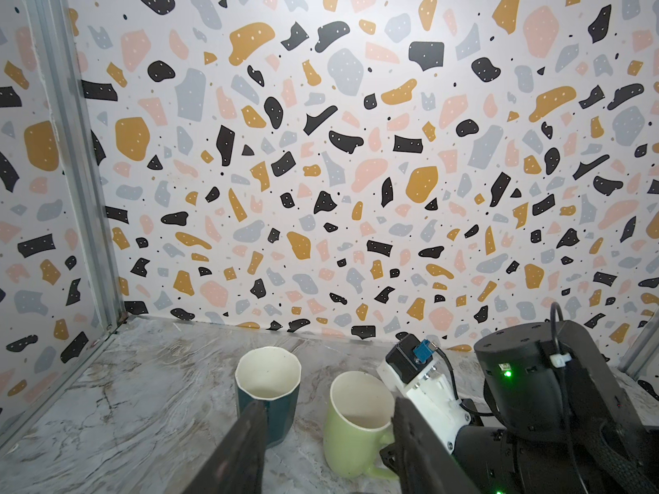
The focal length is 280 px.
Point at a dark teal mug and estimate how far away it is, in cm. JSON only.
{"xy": [268, 367], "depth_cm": 39.7}
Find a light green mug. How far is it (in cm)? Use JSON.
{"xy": [358, 431], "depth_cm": 30.9}
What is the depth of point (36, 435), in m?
0.36
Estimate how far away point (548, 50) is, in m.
0.44
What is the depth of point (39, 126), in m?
0.40
